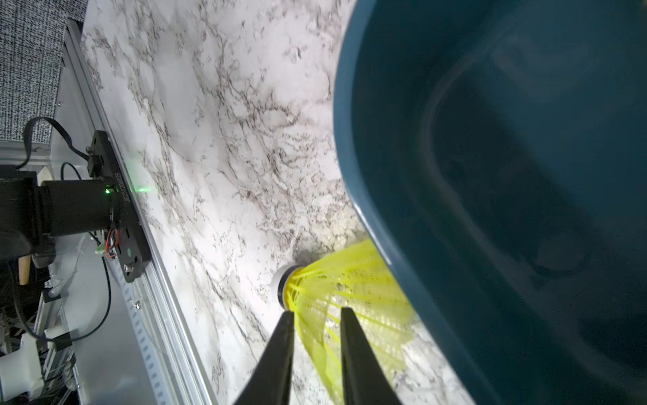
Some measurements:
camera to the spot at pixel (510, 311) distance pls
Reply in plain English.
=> The distance from the camera to the spot at pixel (510, 311) is 3.7 inches.
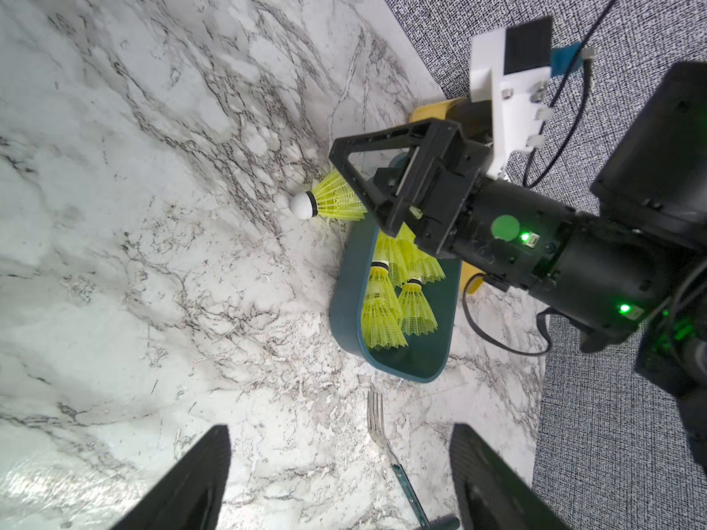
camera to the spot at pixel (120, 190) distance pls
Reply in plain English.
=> The distance from the camera to the spot at pixel (120, 190) is 8.8 inches.
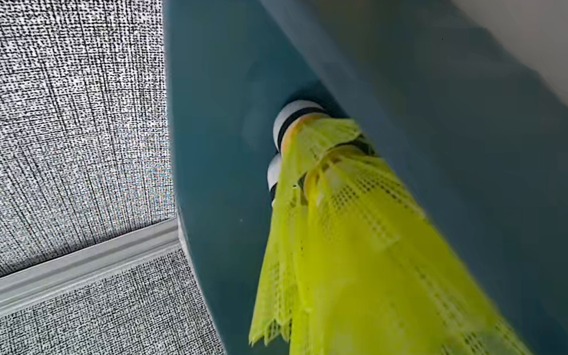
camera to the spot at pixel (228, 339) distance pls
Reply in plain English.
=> The distance from the camera to the spot at pixel (228, 339) is 7.1 inches.
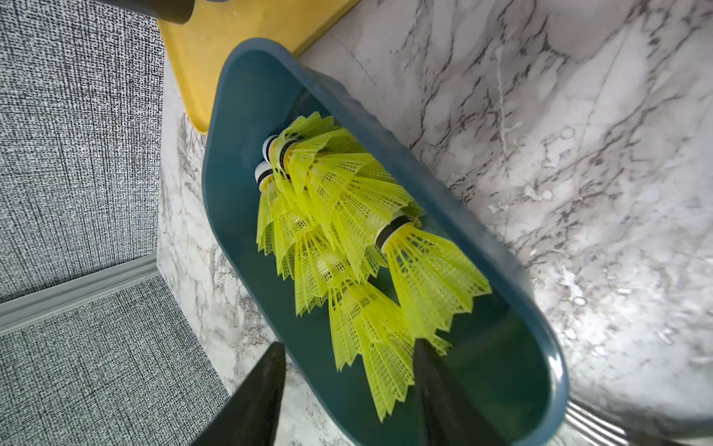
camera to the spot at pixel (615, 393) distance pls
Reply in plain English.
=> The distance from the camera to the spot at pixel (615, 393) is 5.3 inches.
